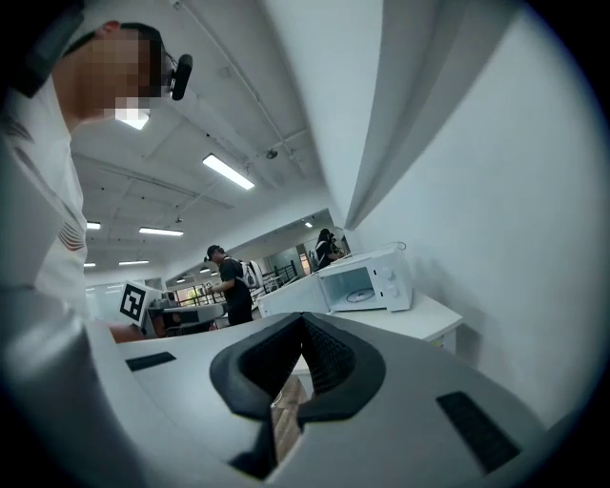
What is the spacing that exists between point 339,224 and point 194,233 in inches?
194.42

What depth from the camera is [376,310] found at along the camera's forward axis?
609mm

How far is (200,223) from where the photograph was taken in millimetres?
4473

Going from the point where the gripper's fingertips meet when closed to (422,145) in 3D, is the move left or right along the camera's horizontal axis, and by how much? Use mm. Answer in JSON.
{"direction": "right", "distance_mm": 436}

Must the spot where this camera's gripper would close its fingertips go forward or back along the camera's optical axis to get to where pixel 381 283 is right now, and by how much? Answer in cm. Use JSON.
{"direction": "forward", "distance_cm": 44.5}

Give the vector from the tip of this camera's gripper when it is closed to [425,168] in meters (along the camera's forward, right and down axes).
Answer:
(0.308, 0.472, -0.342)

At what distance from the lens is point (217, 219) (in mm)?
4415

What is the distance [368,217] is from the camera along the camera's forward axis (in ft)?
5.165

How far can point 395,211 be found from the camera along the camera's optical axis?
2.779ft

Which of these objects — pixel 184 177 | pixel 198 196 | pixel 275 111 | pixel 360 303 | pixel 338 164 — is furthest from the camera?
pixel 198 196

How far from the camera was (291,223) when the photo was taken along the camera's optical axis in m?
3.981

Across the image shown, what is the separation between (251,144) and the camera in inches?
87.55

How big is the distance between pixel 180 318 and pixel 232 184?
3918mm

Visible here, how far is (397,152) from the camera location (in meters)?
0.539

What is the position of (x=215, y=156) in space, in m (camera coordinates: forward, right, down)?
(1.743, -1.321, -1.291)

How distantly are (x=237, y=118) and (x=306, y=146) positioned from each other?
1382 mm

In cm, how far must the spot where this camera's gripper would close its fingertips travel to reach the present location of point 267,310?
53.5

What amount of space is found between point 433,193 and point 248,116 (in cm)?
250.3

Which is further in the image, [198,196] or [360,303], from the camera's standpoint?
[198,196]

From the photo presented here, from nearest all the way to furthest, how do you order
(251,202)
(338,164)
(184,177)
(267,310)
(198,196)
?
(267,310) < (338,164) < (184,177) < (198,196) < (251,202)

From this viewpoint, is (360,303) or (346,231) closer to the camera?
(360,303)

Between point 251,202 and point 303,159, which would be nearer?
point 303,159

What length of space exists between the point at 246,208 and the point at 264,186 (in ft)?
3.044

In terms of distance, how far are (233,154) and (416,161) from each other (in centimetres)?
290.3

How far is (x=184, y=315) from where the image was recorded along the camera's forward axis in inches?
7.05

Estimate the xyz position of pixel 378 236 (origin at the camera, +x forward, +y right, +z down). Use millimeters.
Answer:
(1435, 798, -69)

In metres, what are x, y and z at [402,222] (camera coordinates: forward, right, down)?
(0.798, 0.621, -0.131)
